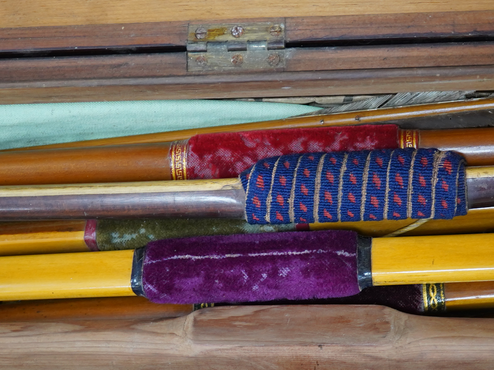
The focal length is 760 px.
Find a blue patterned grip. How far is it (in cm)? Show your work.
Position in the image: (355, 186)
Edge pixels: (244, 190), (465, 182)
Size in pixels = sqrt((465 - 244)**2 + (190 - 182)**2) = 221 px
Real size ~ 11.0 cm
Depth = focal length * real size / size in pixels = 760 * 11.0 / 221 = 37.8 cm
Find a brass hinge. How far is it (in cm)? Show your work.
Position in the image: (235, 47)
Edge pixels: (186, 49), (283, 45)
Size in pixels = sqrt((283 - 186)**2 + (49 - 45)**2) = 97 px
Real size ~ 5.1 cm
Depth = focal length * real size / size in pixels = 760 * 5.1 / 97 = 40.0 cm
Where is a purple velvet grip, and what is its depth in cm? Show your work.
Position in the image: (251, 267)
Edge pixels: (142, 273), (356, 263)
Size in pixels = sqrt((356 - 142)**2 + (273 - 263)**2) = 214 px
Real size ~ 11.0 cm
Depth = focal length * real size / size in pixels = 760 * 11.0 / 214 = 39.1 cm
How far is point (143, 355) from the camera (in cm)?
39.3
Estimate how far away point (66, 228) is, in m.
0.425
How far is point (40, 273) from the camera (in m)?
0.402
